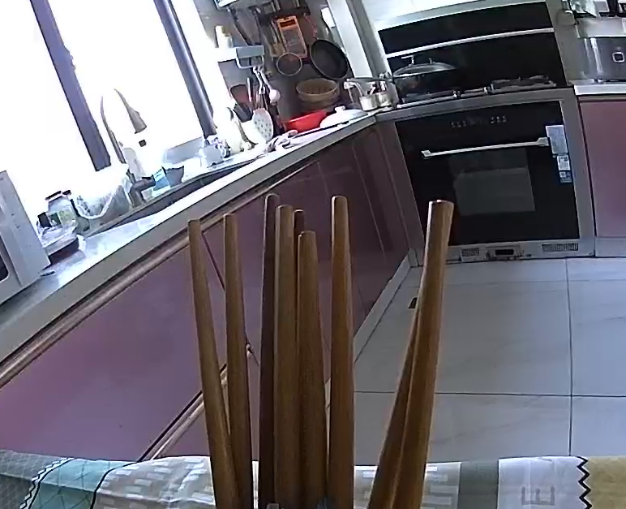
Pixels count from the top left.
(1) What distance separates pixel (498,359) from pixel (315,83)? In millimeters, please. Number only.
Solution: 1763
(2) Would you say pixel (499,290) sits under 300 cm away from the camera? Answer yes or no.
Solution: yes
